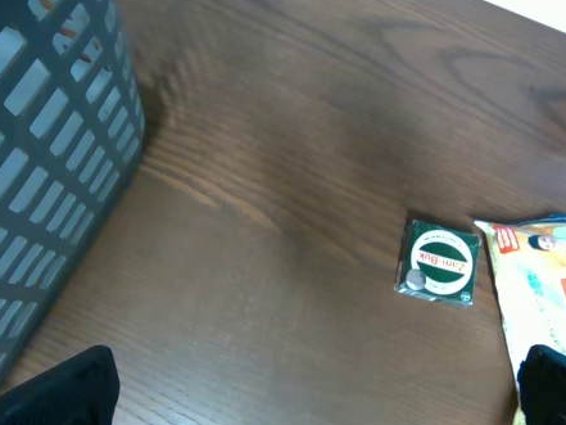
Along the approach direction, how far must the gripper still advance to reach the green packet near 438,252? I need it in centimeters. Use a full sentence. The fingertips would draw level with the green packet near 438,252 after a forward move of 24.1 centimeters.
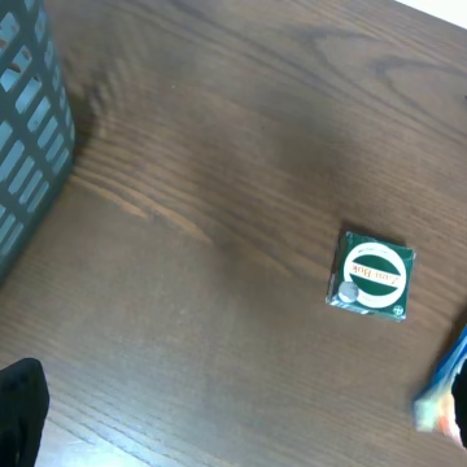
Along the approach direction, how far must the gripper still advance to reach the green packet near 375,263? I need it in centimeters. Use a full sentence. The fingertips would draw level with the green packet near 375,263 after a forward move of 24.1 centimeters.
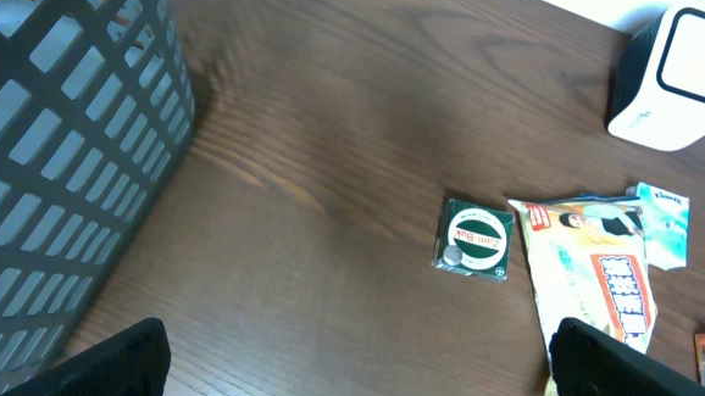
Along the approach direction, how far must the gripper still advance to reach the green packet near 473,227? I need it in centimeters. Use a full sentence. The fingertips would draw level with the green packet near 473,227 after a forward move of 24.2 centimeters.
